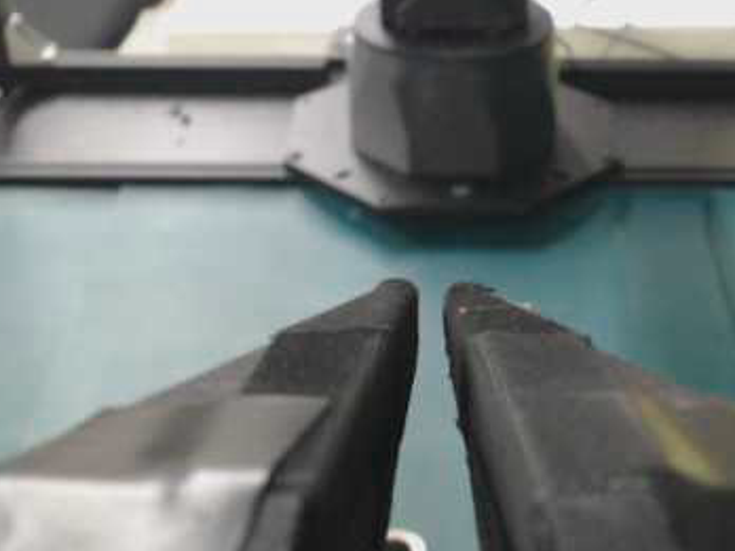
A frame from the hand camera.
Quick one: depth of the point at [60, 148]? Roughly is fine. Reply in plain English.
It's 674 mm away.
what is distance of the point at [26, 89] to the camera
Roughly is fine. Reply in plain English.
That's 747 mm.
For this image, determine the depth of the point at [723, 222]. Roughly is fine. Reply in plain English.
I'd say 579 mm.
